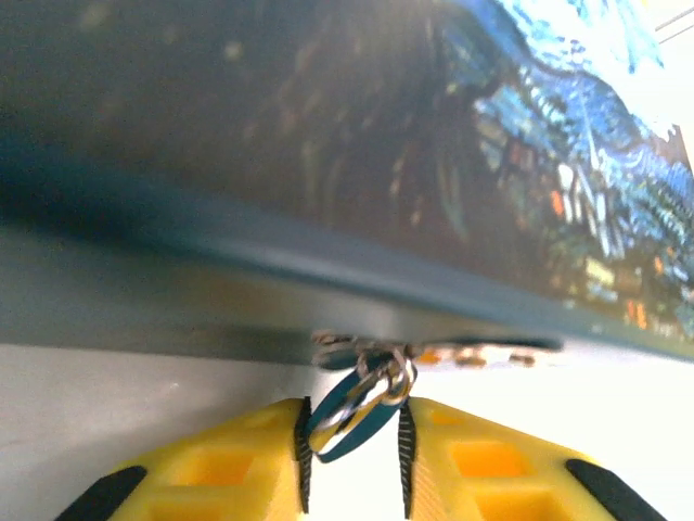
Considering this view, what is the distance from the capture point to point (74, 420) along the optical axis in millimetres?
75

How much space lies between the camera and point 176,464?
2.50 inches

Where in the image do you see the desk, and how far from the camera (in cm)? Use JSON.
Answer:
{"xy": [108, 407], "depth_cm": 7.9}

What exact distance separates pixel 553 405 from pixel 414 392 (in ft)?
0.289

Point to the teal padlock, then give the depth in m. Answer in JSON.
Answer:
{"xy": [369, 427], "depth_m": 0.082}

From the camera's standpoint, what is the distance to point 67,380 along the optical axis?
0.076m

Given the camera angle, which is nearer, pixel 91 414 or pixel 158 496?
pixel 158 496

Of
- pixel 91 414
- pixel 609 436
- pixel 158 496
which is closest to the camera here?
pixel 158 496

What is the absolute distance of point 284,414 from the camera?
0.081 metres

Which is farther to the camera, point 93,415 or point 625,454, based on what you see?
point 625,454

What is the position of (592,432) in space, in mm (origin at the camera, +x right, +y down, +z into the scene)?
(117, 83, 202)

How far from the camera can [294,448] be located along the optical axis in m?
0.072

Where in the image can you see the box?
[325,130]

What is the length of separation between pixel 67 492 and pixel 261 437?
3.4 cm

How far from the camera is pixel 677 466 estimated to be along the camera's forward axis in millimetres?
262

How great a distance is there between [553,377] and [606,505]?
0.152 meters

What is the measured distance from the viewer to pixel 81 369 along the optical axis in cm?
7.8

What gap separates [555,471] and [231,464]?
1.99 inches

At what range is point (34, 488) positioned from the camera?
6.9cm

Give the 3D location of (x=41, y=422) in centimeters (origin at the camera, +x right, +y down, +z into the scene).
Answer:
(-5.2, 2.8, 7.2)
